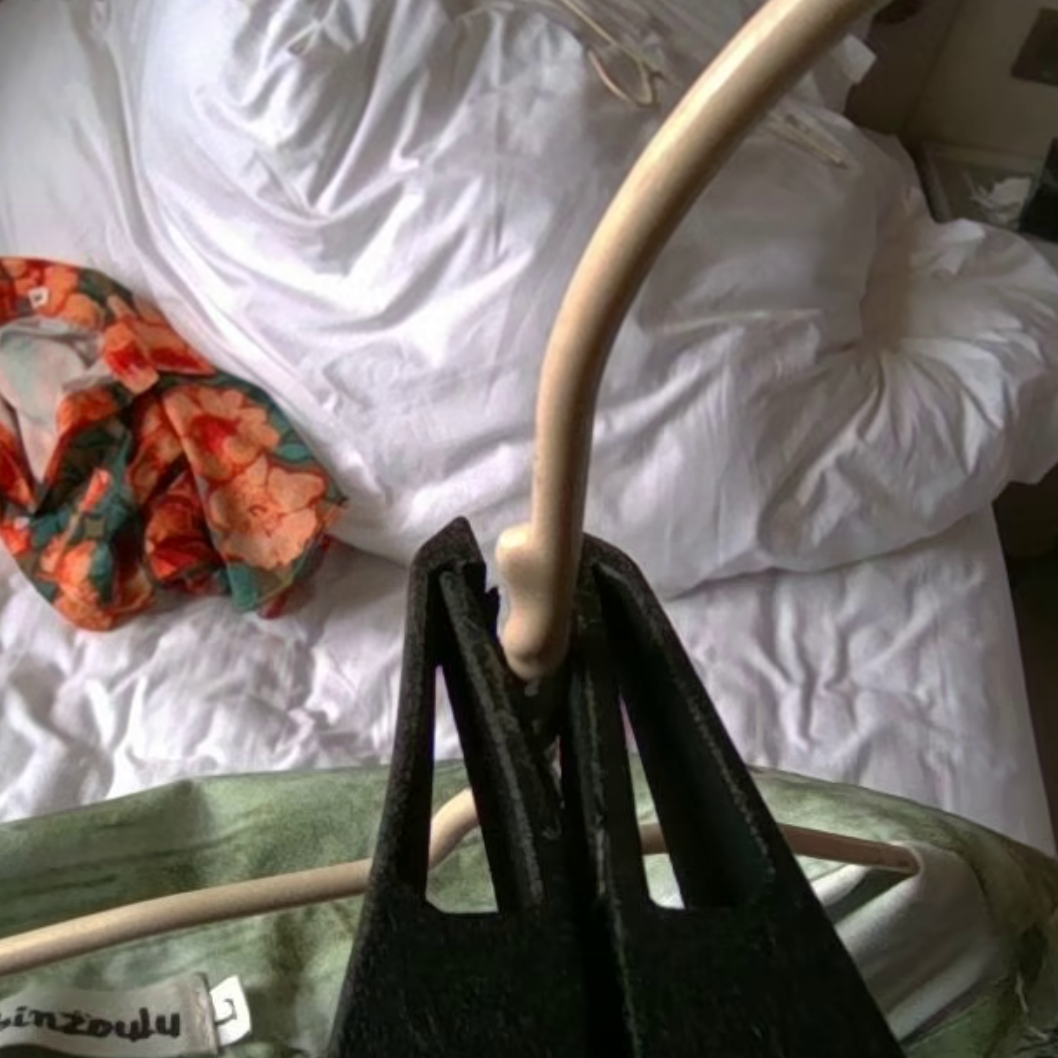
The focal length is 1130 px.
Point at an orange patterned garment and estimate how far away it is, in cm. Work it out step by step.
Position in the image: (119, 455)
Opposite edges: (22, 571), (191, 349)
Size in the image = √((191 - 22)² + (571 - 349)²) = 279 px
Actual size ≈ 22.9 cm
Depth = focal length · actual size / size in the image = 1130 · 22.9 / 279 = 92.7 cm
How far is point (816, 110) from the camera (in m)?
1.09
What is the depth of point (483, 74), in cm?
85.6
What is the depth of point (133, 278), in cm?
98.6
